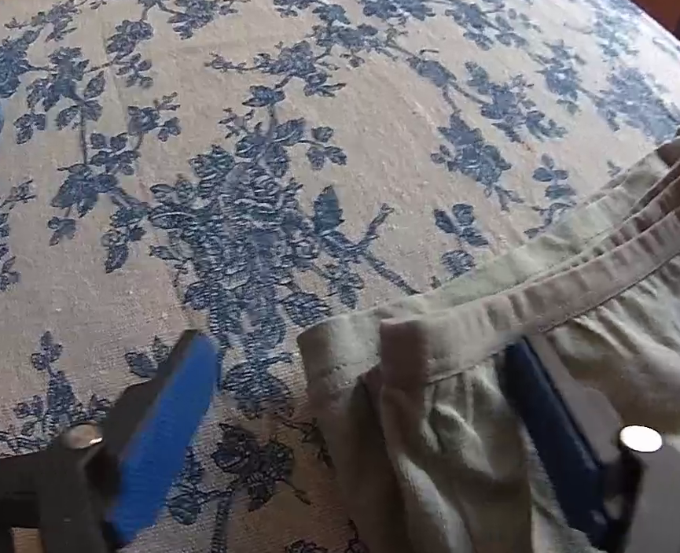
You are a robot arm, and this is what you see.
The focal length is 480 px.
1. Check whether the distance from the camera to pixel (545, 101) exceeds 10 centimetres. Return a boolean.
True
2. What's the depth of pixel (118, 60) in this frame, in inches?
7.6
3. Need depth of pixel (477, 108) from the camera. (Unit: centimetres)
20.0
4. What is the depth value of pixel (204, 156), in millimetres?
167
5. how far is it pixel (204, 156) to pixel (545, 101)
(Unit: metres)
0.161
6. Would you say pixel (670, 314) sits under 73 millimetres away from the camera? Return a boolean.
False
